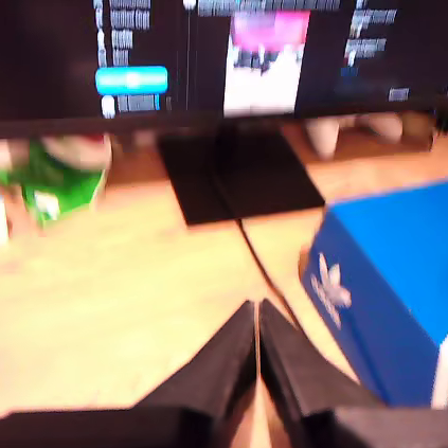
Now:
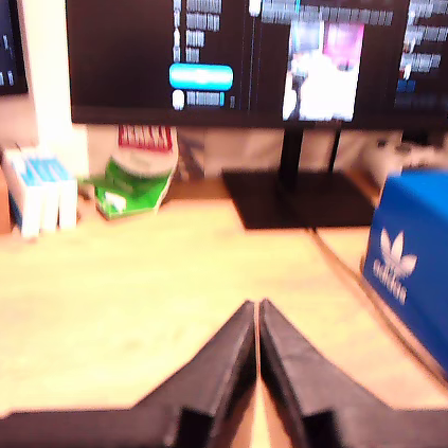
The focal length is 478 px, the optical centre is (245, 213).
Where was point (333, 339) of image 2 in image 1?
hidden
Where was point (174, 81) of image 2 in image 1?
[101, 87]
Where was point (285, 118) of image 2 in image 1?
[226, 114]
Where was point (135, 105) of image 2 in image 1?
[58, 115]
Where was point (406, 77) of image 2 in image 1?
[350, 64]
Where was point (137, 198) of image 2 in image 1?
[70, 195]
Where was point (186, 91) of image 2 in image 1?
[117, 97]
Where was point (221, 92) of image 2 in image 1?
[156, 95]
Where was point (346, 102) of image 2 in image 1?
[289, 93]
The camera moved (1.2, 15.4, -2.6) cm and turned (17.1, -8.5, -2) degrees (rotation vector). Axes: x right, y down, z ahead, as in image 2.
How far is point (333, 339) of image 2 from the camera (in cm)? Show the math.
Same point in image 1: hidden, so can't triangulate
Estimated depth ≈ 38.4 cm
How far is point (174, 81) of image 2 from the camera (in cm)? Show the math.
Same point in image 1: (101, 87)
Lens distortion: small
Corrected for the turn = (101, 87) rotated by (-17.1, 8.5, 2) degrees = (181, 231)
Shift in y = 231 - 81 = 150 px
Pixels from centre = 231 - 213 = 18 px
Depth = (focal length × move down - pixels from centre × move ahead) / shift = (478 × 15.4 - 18 × (-2.6)) / 150 = (7361.2 - (-46.8)) / 150 = 7408 / 150 = 49.4 cm
